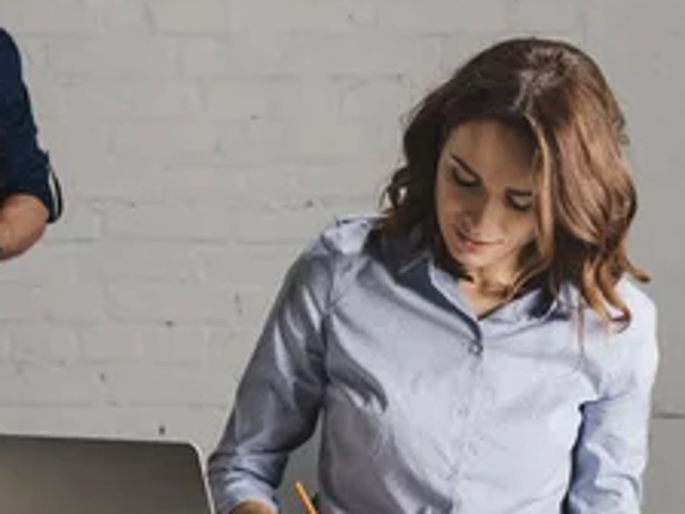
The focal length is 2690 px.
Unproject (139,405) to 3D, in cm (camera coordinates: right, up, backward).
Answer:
(-41, -30, -539)

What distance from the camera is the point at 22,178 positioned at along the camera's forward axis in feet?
15.4

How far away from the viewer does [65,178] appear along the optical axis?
5411 millimetres

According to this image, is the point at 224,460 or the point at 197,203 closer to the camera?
the point at 224,460

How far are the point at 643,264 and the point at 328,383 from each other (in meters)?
1.94

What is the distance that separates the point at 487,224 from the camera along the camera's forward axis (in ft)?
10.9

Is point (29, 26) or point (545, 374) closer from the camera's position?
point (545, 374)

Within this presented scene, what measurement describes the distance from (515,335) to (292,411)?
30 cm

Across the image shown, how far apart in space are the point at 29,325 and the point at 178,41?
2.14 ft

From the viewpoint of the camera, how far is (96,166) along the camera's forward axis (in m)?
5.39

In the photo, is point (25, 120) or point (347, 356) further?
point (25, 120)

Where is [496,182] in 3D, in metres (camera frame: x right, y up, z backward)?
(0.19, 0.09, -3.33)

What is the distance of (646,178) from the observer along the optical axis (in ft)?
17.0

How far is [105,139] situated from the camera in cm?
539

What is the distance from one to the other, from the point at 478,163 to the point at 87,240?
2.18 meters

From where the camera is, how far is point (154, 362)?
5.38m

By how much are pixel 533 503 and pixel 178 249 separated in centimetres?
212

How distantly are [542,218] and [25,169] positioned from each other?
1.58 m

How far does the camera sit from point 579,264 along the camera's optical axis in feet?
11.1

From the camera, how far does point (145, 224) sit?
538 centimetres

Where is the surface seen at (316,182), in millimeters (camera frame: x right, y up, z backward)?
(-51, 148, -5316)
